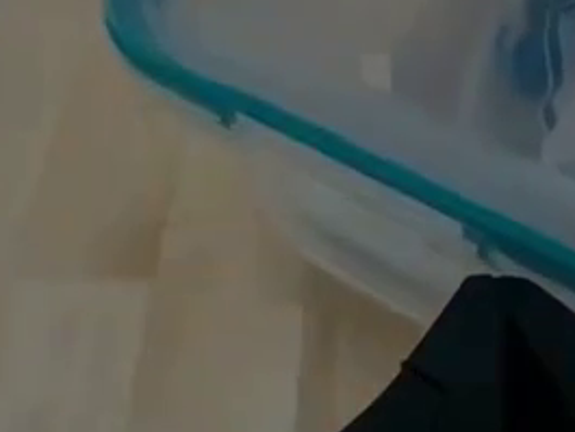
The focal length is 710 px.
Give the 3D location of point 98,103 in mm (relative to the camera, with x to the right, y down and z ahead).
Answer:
(-58, -36, 236)

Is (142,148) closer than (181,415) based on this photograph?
No

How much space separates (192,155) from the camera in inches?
8.58

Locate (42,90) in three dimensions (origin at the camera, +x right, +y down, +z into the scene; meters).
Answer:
(-0.077, -0.041, 0.245)

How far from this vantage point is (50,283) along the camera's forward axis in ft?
0.697

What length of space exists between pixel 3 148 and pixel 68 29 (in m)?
0.047

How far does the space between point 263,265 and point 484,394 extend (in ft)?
0.433

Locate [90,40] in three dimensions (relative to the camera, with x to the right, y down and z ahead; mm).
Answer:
(-64, -59, 249)

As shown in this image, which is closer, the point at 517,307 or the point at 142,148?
the point at 517,307

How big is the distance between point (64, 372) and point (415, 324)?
0.093 metres

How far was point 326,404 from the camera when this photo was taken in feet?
0.575

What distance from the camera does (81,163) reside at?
228 millimetres

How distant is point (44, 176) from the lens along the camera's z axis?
22.9 centimetres

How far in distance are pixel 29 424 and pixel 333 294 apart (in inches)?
3.27

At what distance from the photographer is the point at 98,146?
0.229m

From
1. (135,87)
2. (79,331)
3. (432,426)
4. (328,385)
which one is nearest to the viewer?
(432,426)

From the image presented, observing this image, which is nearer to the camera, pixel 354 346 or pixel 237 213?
pixel 354 346

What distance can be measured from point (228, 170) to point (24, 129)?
71mm

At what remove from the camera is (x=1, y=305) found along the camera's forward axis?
214 mm

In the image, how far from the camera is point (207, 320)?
0.637 ft

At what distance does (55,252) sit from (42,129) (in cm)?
4.4

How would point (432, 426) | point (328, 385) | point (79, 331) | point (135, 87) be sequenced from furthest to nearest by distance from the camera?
1. point (135, 87)
2. point (79, 331)
3. point (328, 385)
4. point (432, 426)

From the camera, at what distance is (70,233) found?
21.8 centimetres
